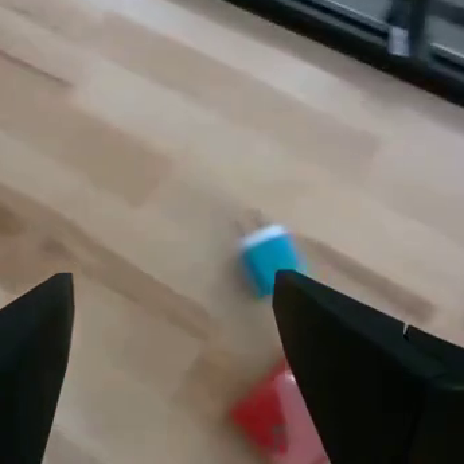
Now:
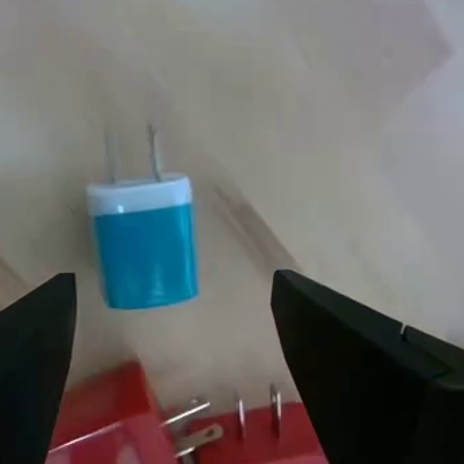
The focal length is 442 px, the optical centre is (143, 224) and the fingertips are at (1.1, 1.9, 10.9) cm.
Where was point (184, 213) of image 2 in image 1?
[287, 240]
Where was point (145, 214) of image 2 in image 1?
[267, 244]
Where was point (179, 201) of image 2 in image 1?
[280, 232]
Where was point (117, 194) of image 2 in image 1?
[248, 238]
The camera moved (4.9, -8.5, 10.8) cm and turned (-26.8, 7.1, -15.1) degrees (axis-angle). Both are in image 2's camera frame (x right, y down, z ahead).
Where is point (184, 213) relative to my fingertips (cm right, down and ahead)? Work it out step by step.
In image 1: (287, 240)
Lens distortion: small
With the camera's turn undone = (287, 240) rotated by (26.8, -7.1, 15.1) degrees = (256, 60)
Shift in y = 60 - 213 = -153 px
Pixels from centre = 60 - 224 = -164 px
Depth = (focal length × move down - pixels from centre × move ahead) / shift = (442 × (-8.5) - (-164) × 10.8) / (-153) = (-3757 - (-1771.2)) / (-153) = -1985.8 / (-153) = 13.0 cm
Right of the camera = (x - centre x) × depth / focal length = (184 - 143) × 13.0 / 442 = 1.2 cm
Down from the camera = (y - centre y) × depth / focal length = (213 - 224) × 13.0 / 442 = -0.3 cm
From the fingertips = (right, down, depth) - fingertips = (1.2, -0.3, 13.0) - (1.1, 1.9, 10.9) = (0.1, -2.2, 2.1) cm
If I closed now, would that point be between the fingertips? no
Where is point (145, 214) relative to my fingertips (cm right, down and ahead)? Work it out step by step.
In image 1: (267, 244)
Lens distortion: small
With the camera's turn undone = (267, 244) rotated by (26.8, -7.1, 15.1) degrees = (235, 58)
Shift in y = 58 - 214 = -156 px
Pixels from centre = 58 - 224 = -166 px
Depth = (focal length × move down - pixels from centre × move ahead) / shift = (442 × (-8.5) - (-166) × 10.8) / (-156) = (-3757 - (-1792.8)) / (-156) = -1964.2 / (-156) = 12.6 cm
Right of the camera = (x - centre x) × depth / focal length = (145 - 143) × 12.6 / 442 = 0.1 cm
Down from the camera = (y - centre y) × depth / focal length = (214 - 224) × 12.6 / 442 = -0.3 cm
From the fingertips = (right, down, depth) - fingertips = (0.1, -0.3, 12.6) - (1.1, 1.9, 10.9) = (-1.0, -2.2, 1.7) cm
If I closed now, would that point be between the fingertips? no
